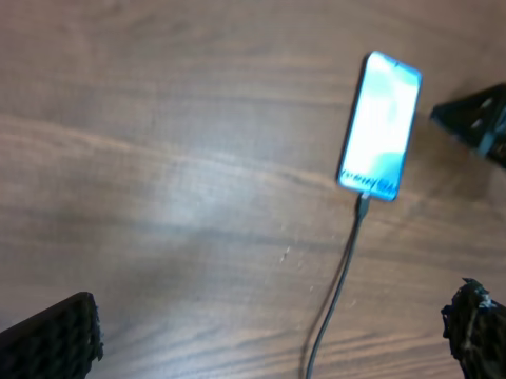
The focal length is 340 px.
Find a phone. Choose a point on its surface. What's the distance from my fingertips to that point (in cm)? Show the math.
Where the fingertips would meet: at (262, 311), depth ≈ 9.5 cm
Phone: at (387, 94), depth ≈ 38.6 cm
Ahead = object depth - fingertip depth = 38.6 - 9.5 = 29.1 cm
Right of the fingertips ≈ 13.9 cm
Down from the fingertips ≈ -14.2 cm
Straight-line distance = sqrt(ahead^2 + right^2 + down^2) = sqrt(29.1^2 + 13.9^2 + (-14.2)^2) = 35.2 cm
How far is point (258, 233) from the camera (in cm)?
34.0
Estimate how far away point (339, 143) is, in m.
0.373
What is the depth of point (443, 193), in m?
0.416
